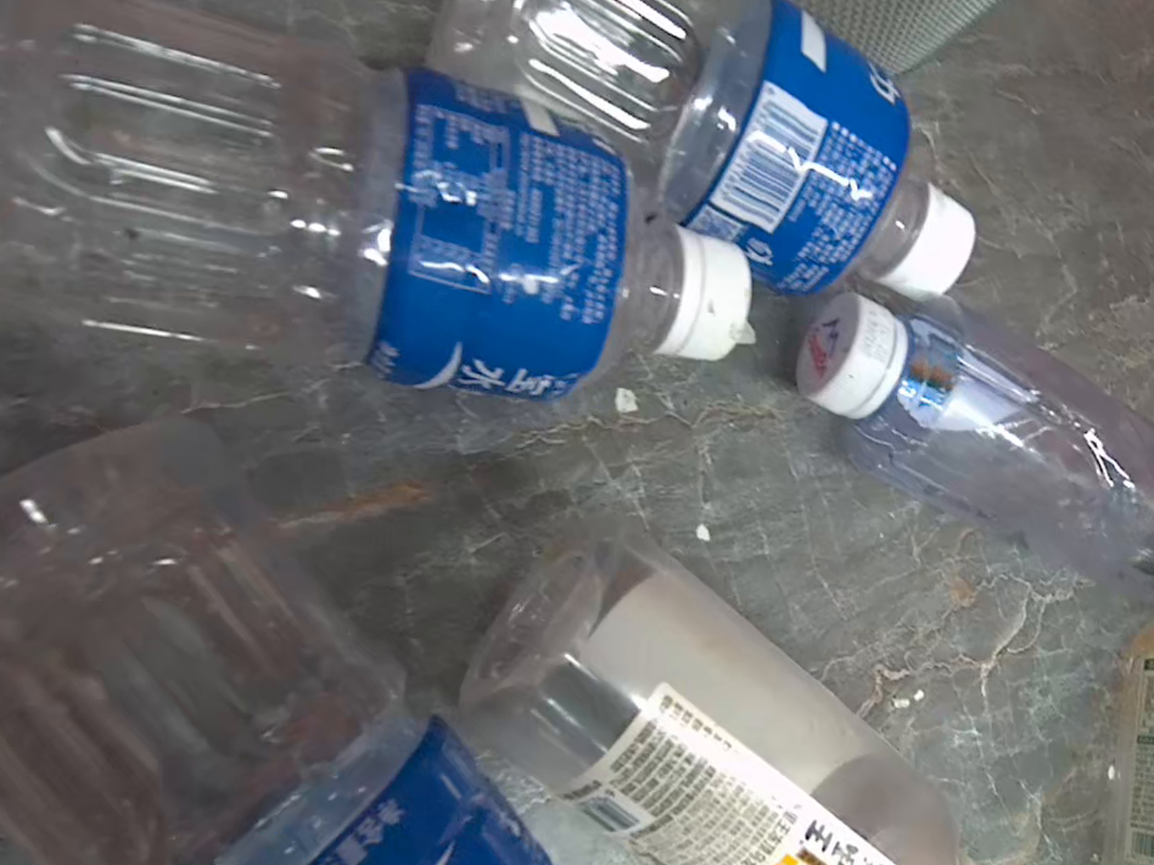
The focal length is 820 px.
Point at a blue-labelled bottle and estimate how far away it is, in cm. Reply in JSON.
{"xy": [158, 170], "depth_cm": 13.9}
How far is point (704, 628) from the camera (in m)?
0.18
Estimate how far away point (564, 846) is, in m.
0.22
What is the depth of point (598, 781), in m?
0.18
